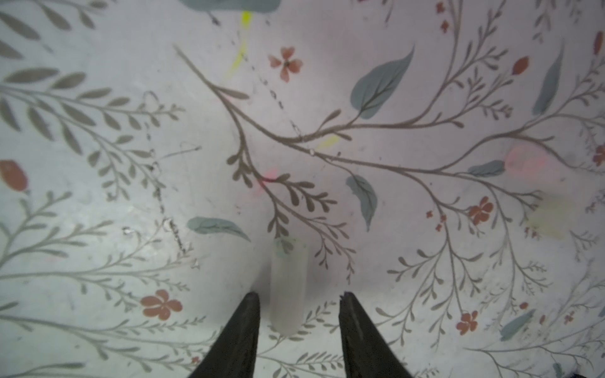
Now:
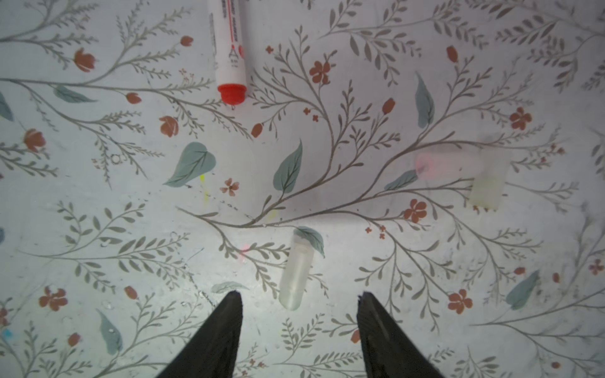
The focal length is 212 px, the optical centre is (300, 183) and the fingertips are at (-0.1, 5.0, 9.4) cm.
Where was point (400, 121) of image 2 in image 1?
[520, 93]
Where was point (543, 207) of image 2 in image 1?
[569, 251]
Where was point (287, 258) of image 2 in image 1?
[323, 215]
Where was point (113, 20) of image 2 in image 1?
out of view
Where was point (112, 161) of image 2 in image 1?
out of view
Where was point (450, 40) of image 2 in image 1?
out of view
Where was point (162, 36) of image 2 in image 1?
out of view
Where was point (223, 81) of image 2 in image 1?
out of view
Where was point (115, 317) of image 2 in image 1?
out of view
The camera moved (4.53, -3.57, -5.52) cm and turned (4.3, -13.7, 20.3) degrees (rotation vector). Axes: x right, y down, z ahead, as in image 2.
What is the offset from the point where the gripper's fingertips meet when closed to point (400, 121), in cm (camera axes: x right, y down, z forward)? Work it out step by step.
Match in image 1: (520, 93)
Lens distortion: small
With the camera's turn undone = (520, 93) rotated by (-4.3, 13.7, -20.3) degrees = (581, -13)
Parallax in x = 581 - 400 = 181 px
Pixels from centre = 581 - 300 = 281 px
Depth = (focal length * move right - pixels from centre * move ahead) / parallax = (212 * 4.53 - 281 * (-5.52)) / 181 = (960.36 - (-1551.12)) / 181 = 2511.48 / 181 = 13.9 cm
Right of the camera ~ 6.6 cm
Down from the camera ~ -3.8 cm
Offset = (right, down, depth) - fingertips = (6.6, -3.8, 13.9) - (-0.1, 5.0, 9.4) = (6.7, -8.8, 4.5) cm
Between the fingers? no
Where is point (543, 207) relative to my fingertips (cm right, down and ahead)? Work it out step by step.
Match in image 1: (569, 251)
Lens distortion: small
With the camera's turn undone = (569, 251) rotated by (-4.3, 13.7, -20.3) degrees = (788, 146)
Parallax in x = 788 - 543 = 245 px
Pixels from centre = 788 - 300 = 488 px
Depth = (focal length * move right - pixels from centre * move ahead) / parallax = (212 * 4.53 - 488 * (-5.52)) / 245 = (960.36 - (-2693.76)) / 245 = 3654.12 / 245 = 14.9 cm
Right of the camera = (x - centre x) * depth / focal length = (543 - 300) * 14.9 / 212 = 17.1 cm
Down from the camera = (y - centre y) * depth / focal length = (207 - 183) * 14.9 / 212 = 1.7 cm
Offset = (right, down, depth) - fingertips = (17.1, 1.7, 14.9) - (-0.1, 5.0, 9.4) = (17.2, -3.3, 5.5) cm
Between the fingers? no
